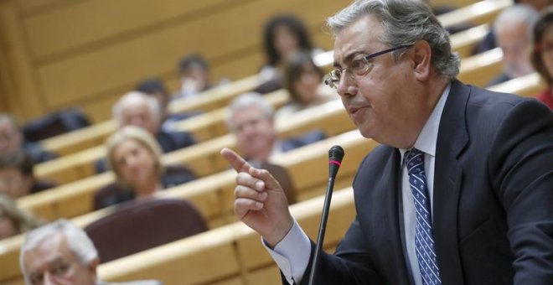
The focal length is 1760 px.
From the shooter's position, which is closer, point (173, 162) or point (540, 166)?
point (540, 166)

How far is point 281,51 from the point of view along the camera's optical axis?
10586 millimetres

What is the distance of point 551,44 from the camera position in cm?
538

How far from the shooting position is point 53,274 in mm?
4234

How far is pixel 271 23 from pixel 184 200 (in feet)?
17.7

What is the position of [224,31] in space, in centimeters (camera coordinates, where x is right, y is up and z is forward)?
(-41, 87, 1373)

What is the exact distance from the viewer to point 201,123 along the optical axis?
930cm

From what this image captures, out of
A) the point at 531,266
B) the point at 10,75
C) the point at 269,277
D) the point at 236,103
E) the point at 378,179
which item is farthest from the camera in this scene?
the point at 10,75

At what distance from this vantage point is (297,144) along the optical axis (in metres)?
7.29

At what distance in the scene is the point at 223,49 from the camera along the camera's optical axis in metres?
13.8

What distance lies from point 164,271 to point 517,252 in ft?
7.07

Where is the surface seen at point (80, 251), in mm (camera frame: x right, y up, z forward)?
(-482, -268, 4305)

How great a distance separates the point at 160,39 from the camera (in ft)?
45.2

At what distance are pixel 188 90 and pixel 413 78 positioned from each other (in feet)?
28.2

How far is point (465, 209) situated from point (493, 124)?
14cm

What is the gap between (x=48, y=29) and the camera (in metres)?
13.7

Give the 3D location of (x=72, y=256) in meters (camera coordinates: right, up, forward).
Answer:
(-0.50, -0.28, 4.29)

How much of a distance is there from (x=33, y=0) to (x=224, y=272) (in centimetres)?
932

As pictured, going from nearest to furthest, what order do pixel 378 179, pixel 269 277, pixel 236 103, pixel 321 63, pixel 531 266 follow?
pixel 531 266
pixel 378 179
pixel 269 277
pixel 236 103
pixel 321 63

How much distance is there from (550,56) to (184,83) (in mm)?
6520

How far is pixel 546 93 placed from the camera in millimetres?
5379

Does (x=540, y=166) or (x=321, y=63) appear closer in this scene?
(x=540, y=166)

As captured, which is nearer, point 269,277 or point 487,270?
point 487,270
